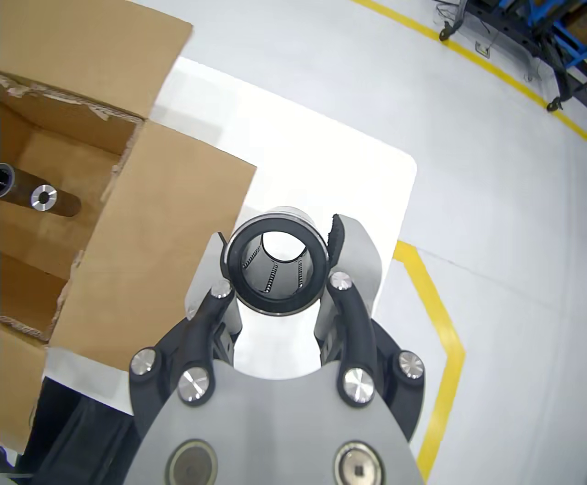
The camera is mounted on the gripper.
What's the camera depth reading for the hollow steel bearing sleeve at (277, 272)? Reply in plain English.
The hollow steel bearing sleeve at (277, 272) lies at roughly 11.8 cm from the camera.

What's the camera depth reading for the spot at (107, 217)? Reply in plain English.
The spot at (107, 217) lies at roughly 19.9 cm from the camera.

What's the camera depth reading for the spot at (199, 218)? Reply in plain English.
The spot at (199, 218) lies at roughly 21.3 cm from the camera.

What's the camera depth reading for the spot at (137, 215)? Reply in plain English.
The spot at (137, 215) lies at roughly 20.4 cm from the camera.

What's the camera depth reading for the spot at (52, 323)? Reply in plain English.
The spot at (52, 323) lies at roughly 18.6 cm from the camera.

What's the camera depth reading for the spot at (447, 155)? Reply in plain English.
The spot at (447, 155) lies at roughly 118.5 cm from the camera.

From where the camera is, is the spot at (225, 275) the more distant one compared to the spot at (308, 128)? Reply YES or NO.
NO.

